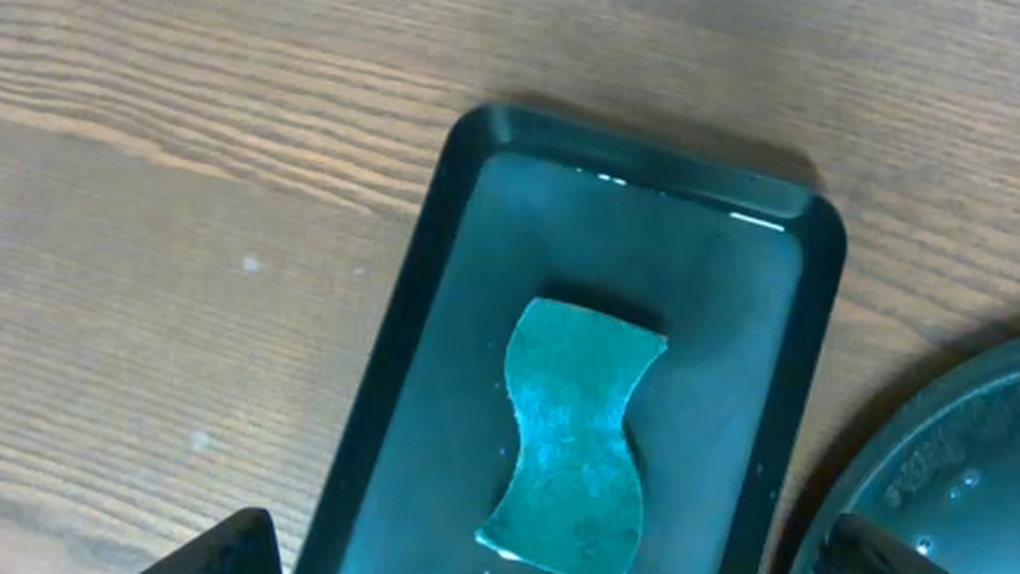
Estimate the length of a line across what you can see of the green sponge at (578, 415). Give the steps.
Physical span ≈ 11.4 cm
Edge pixels: (554, 571), (595, 311)
Span in pixels = √((595 − 554)² + (571 − 311)²) = 263 px
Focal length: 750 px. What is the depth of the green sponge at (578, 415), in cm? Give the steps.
Depth = focal length × physical span ÷ span in pixels = 750 × 11.4 ÷ 263 = 32.5 cm
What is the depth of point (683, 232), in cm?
37.4
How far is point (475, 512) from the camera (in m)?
0.357
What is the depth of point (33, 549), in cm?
36.9
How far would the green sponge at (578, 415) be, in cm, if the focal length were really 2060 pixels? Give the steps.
Depth = focal length × physical span ÷ span in pixels = 2060 × 11.4 ÷ 263 = 89.3 cm
